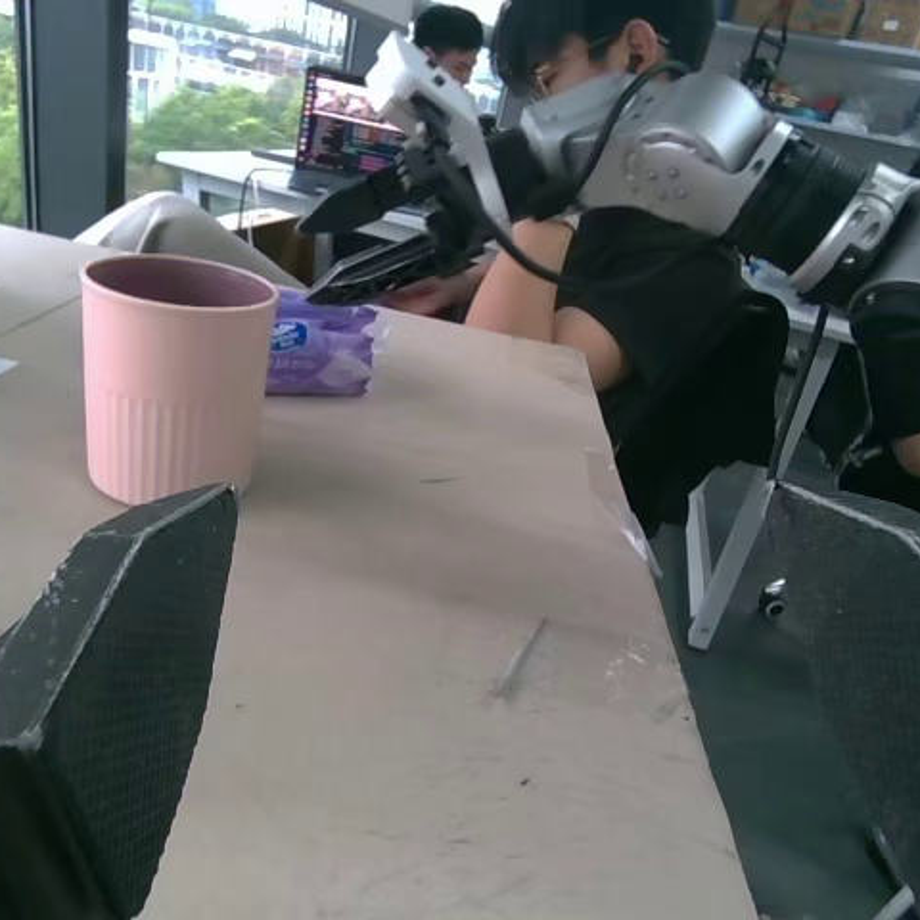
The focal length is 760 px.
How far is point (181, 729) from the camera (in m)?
0.08
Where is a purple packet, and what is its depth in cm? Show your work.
Pixel: (322, 353)
Endpoints: (318, 394), (326, 306)
Size in the image = √((326 - 318)² + (394 - 306)²) = 88 px
Actual size ≈ 5.5 cm
Distance = focal length × actual size / size in the image = 760 × 5.5 / 88 = 47.5 cm
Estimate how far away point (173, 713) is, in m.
0.08
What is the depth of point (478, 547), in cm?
36.1
